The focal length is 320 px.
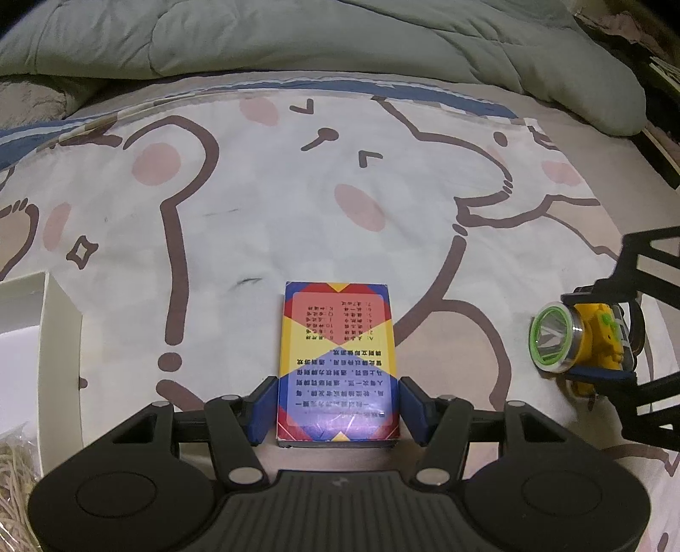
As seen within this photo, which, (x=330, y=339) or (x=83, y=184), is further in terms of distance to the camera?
(x=83, y=184)

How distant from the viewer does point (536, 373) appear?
18.8cm

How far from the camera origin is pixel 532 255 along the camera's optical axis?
9.48 inches

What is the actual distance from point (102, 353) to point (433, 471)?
188 millimetres

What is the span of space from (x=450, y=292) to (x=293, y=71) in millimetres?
395

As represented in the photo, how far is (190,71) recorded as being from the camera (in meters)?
0.33

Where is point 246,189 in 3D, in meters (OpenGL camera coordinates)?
(-0.068, 0.087, -0.213)

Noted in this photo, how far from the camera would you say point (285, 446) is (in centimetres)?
14.0

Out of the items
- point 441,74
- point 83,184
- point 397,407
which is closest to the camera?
point 397,407

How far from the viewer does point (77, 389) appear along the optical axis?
0.447 ft

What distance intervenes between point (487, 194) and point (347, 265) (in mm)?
174

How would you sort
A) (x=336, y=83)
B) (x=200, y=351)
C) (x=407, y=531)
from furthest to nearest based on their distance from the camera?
(x=336, y=83) → (x=200, y=351) → (x=407, y=531)

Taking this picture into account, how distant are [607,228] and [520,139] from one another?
16.4cm

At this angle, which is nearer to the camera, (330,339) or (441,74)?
(330,339)

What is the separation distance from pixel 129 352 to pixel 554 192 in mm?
442

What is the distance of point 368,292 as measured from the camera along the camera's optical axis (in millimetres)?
170

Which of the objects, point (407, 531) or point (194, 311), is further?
point (194, 311)

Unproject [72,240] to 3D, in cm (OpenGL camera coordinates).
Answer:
(-20.7, 5.3, -17.7)

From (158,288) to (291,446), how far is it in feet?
0.41

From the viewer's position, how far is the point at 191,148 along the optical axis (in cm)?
21.4

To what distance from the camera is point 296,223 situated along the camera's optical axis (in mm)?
210

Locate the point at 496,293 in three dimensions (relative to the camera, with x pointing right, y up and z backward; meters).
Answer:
(0.117, 0.012, -0.215)

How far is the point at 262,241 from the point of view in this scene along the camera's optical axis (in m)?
0.20
